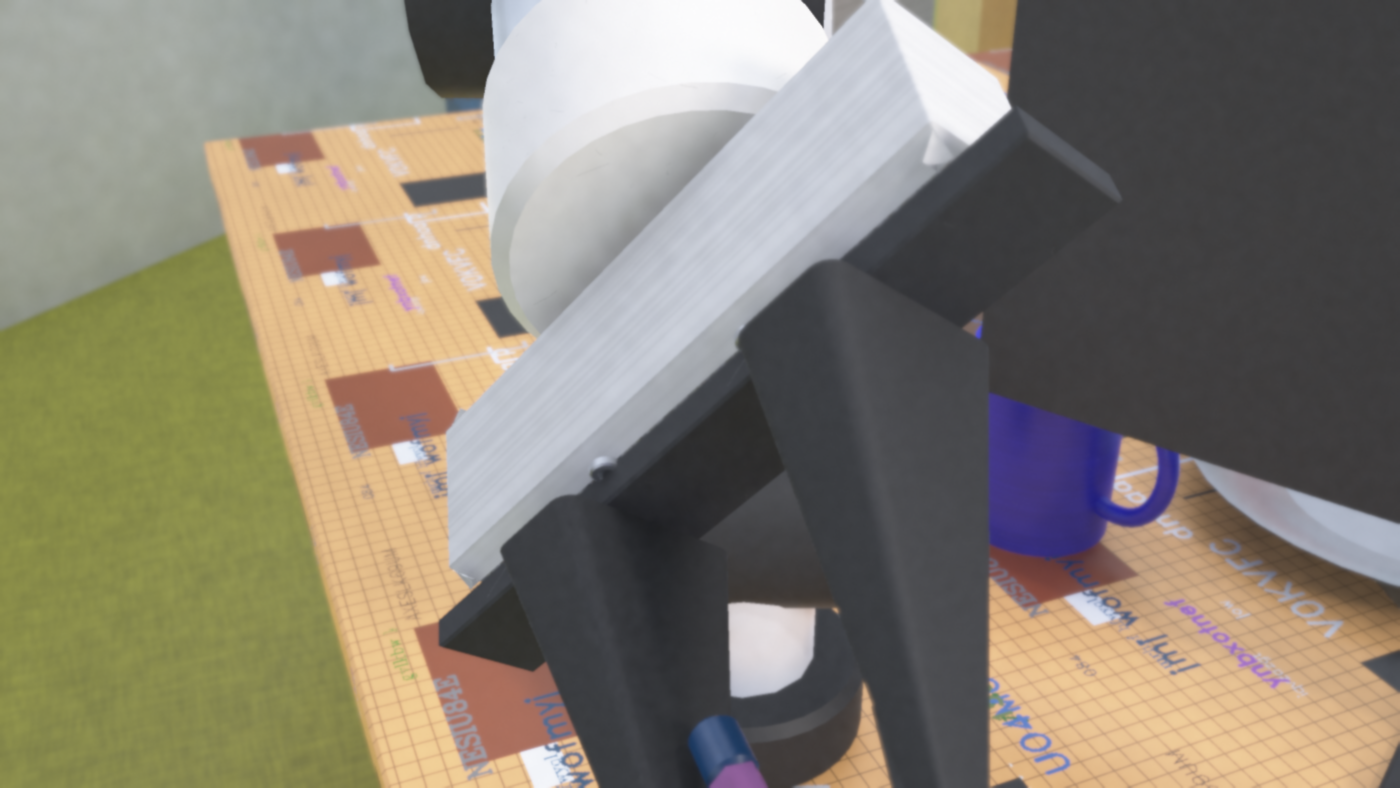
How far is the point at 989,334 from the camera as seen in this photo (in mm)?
576

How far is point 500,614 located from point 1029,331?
0.39 meters

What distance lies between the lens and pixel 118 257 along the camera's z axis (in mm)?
2872

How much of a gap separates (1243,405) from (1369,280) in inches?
2.74

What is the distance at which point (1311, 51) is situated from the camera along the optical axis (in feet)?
1.49

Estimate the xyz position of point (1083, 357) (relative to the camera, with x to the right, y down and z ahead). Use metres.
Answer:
(0.160, -0.015, 0.552)

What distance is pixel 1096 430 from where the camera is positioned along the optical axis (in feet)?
2.08

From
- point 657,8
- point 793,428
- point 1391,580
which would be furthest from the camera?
point 1391,580

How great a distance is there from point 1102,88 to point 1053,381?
0.13 m

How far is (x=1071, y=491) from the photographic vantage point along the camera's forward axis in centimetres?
64.9

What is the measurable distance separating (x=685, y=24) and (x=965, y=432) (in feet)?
0.27

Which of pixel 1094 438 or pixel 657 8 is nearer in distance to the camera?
pixel 657 8

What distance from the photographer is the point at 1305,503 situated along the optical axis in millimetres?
701

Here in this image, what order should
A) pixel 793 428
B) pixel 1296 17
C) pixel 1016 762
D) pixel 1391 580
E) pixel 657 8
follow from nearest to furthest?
pixel 793 428, pixel 657 8, pixel 1296 17, pixel 1016 762, pixel 1391 580

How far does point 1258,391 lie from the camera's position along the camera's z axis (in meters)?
0.51

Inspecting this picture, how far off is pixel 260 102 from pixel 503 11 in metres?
3.11

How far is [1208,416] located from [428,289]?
0.59 m

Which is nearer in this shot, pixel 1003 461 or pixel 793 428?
pixel 793 428

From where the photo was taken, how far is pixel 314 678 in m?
1.73

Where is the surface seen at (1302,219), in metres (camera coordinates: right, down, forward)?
(0.216, -0.063, 0.476)

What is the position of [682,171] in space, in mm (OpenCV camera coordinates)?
(-3, -35, 210)

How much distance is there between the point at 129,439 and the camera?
2278mm
